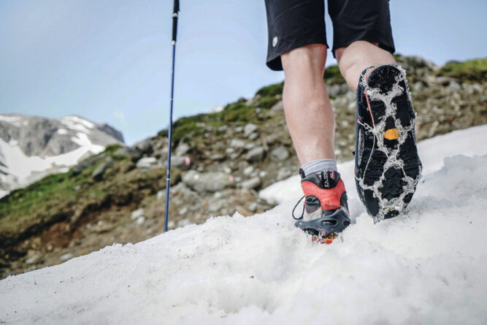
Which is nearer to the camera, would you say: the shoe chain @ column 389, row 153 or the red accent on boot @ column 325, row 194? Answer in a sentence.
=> Of the two, the shoe chain @ column 389, row 153 and the red accent on boot @ column 325, row 194, the one nearest the camera is the shoe chain.
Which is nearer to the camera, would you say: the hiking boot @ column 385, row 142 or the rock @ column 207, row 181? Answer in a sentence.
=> Of the two, the hiking boot @ column 385, row 142 and the rock @ column 207, row 181, the one nearest the camera is the hiking boot.
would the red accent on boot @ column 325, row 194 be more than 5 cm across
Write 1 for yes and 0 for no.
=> 1
